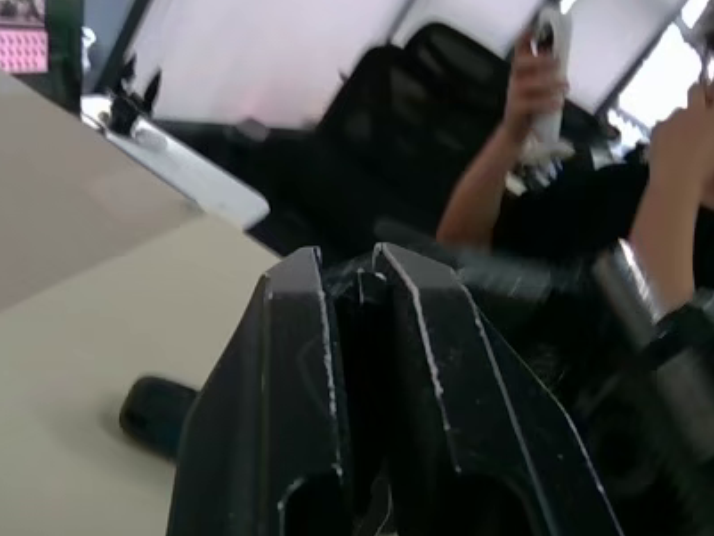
(1) Checking: how far is point (470,376) from my camera right now? I need it in millimeters. Leave out the unit.
Solution: 69
(2) Checking: how far is point (697,460) from my camera right now? I need it in millimeters. Leave out the unit.
Solution: 131
(3) Checking: how far is point (0,301) from my camera right now? I need it in millimeters. Leave out the unit.
Solution: 382
